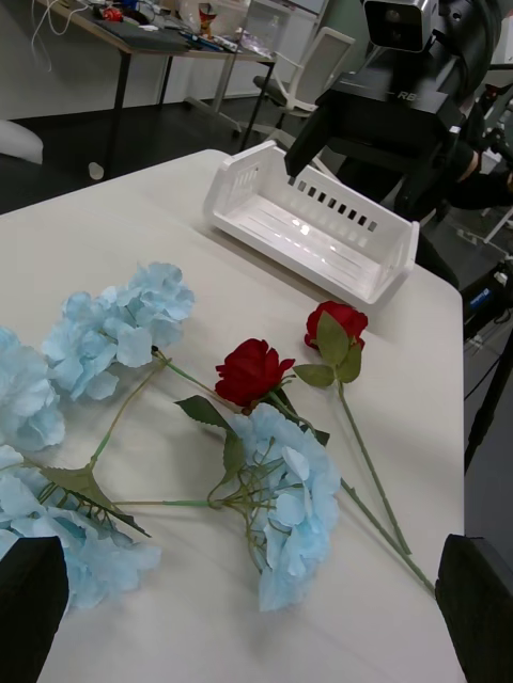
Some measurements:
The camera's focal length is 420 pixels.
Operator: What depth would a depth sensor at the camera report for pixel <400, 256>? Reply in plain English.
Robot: I'd say 78.2 centimeters.
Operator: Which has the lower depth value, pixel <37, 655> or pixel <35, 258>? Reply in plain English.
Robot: Pixel <37, 655>, I think.
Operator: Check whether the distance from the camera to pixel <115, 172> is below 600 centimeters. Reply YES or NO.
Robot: YES.
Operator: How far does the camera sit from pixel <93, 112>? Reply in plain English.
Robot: Roughly 265.9 centimeters from the viewpoint.
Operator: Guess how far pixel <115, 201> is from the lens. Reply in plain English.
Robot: Approximately 71.3 centimeters.
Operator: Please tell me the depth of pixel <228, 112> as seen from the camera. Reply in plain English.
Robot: Estimated at 367.3 centimeters.
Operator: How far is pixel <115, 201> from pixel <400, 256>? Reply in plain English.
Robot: Roughly 52.0 centimeters in a straight line.
